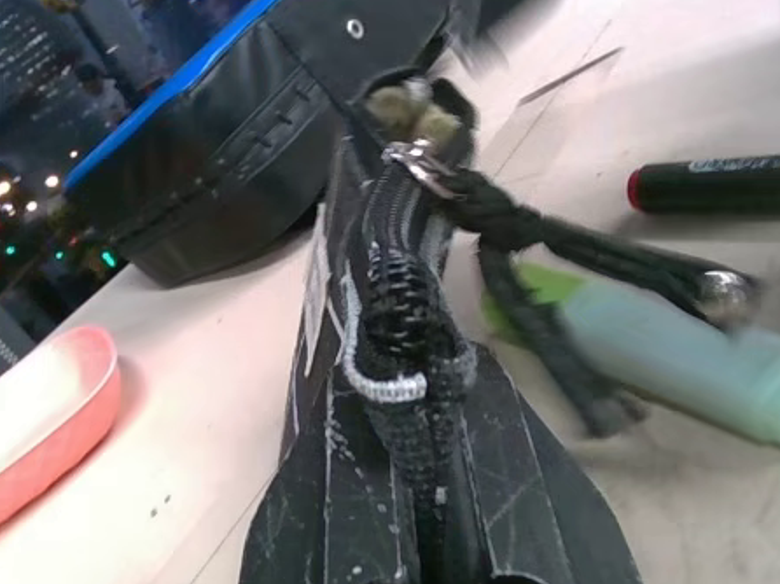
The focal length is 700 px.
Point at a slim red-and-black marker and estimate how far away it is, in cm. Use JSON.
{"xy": [768, 180], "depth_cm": 21.7}
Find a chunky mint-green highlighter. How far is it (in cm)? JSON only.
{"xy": [691, 357], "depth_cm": 17.4}
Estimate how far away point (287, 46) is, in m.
0.42
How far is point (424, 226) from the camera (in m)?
0.10
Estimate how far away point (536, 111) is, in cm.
40.6
